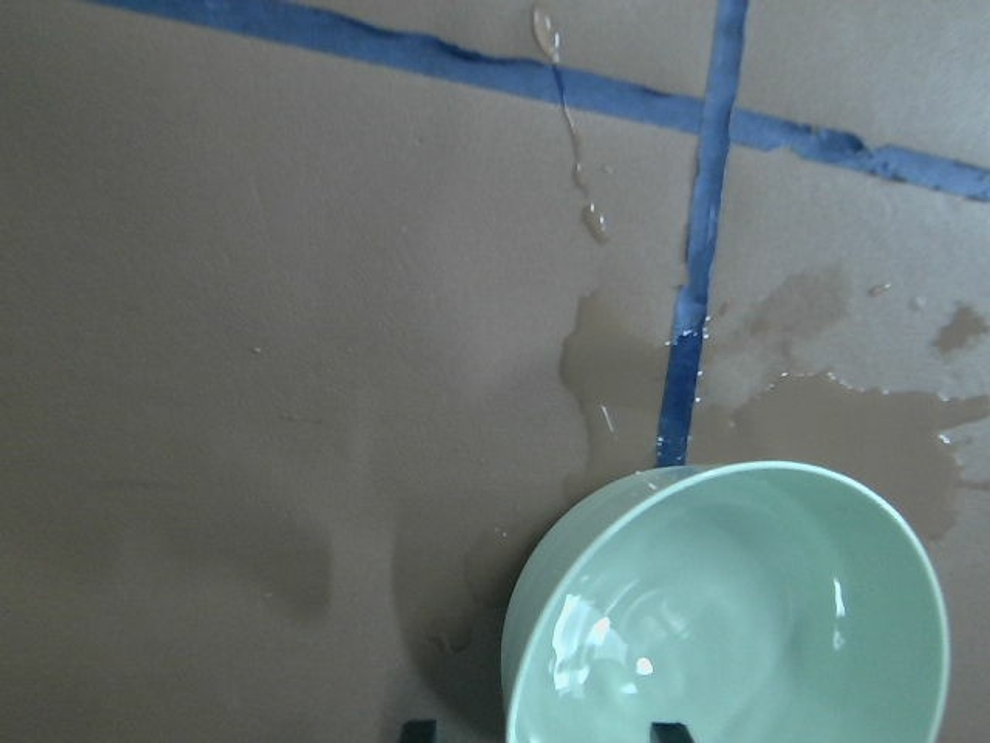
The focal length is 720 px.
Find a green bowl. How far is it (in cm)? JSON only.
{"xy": [754, 602], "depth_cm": 21.0}
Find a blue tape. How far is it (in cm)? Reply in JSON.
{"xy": [720, 107], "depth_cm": 20.0}
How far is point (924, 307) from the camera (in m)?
0.227
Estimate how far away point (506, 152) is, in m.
0.185
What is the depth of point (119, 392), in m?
0.166
